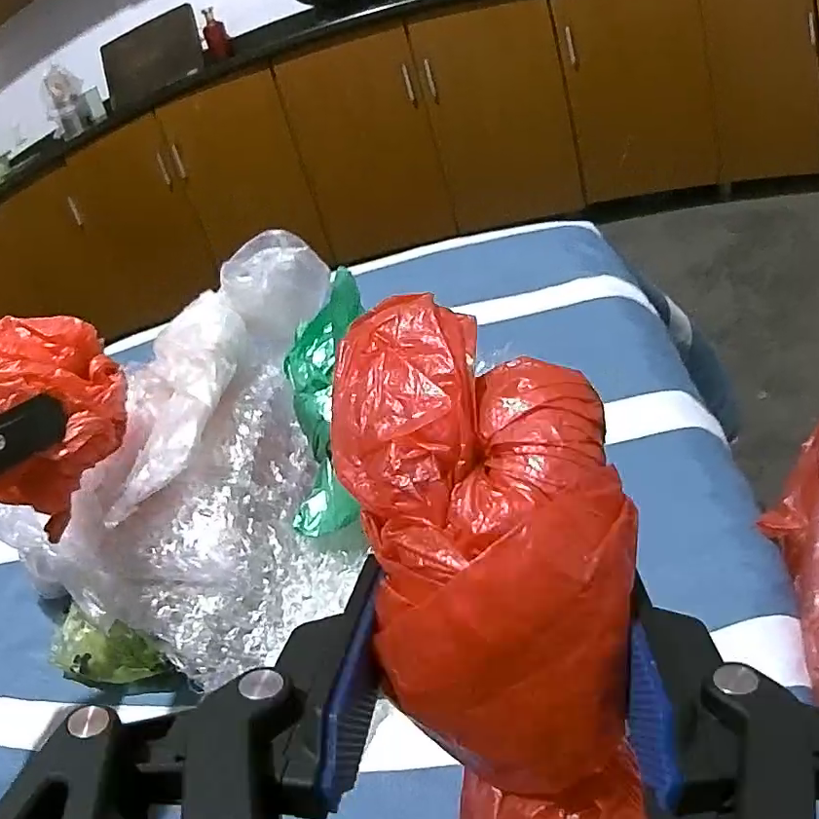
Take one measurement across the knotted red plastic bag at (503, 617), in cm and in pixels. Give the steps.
Physical size ≈ 4.5 cm
Edge pixels: (375, 647), (630, 589)
Size in the image = √((630 - 375)² + (647 - 589)²) = 262 px
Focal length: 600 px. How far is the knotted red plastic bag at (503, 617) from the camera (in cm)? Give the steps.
Distance = focal length · physical size / size in the image = 600 · 4.5 / 262 = 10.3 cm
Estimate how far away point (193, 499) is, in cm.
20.9
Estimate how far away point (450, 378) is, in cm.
11.9
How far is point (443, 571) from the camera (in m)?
0.099
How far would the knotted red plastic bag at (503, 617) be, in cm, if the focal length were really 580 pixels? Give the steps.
Distance = focal length · physical size / size in the image = 580 · 4.5 / 262 = 10.0 cm
